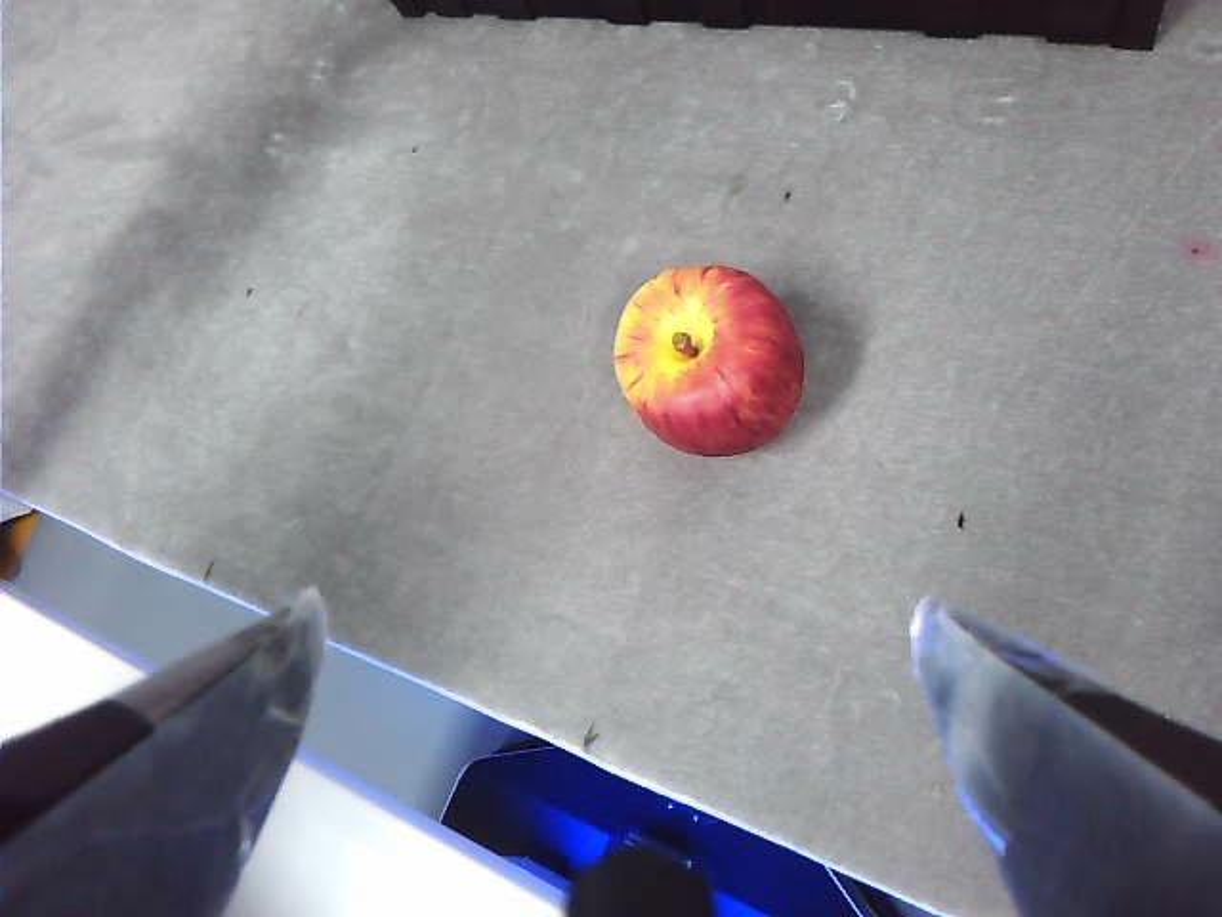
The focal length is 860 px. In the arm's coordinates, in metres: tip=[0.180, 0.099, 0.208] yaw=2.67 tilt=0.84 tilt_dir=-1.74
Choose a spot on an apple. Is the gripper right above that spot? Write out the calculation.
Apple: at (711, 363)
Spot straight below the gripper: (795, 747)
Offset right in the image ≈ -0.012 m
Offset up in the image ≈ 0.122 m
Image right, in the arm's axes = (cos(yaw), sin(yaw)) = (cos(2.67), sin(2.67)) = (-0.891, 0.454)
Image up, in the arm's axes = (-sin(yaw), cos(yaw)) = (-0.454, -0.891)
Move = offset right · image right + offset up · image up = -0.012 · (-0.891, 0.454) + 0.122 · (-0.454, -0.891) = (-0.045, -0.114) m
Target = tip + move = (0.180, 0.099) + (-0.045, -0.114) = (0.135, -0.015) m
Distance to move = √((-0.045)² + (-0.114)²) = 0.123 m
Lined up (within 0.02 m)? 0.123 ≥ 0.02, so no
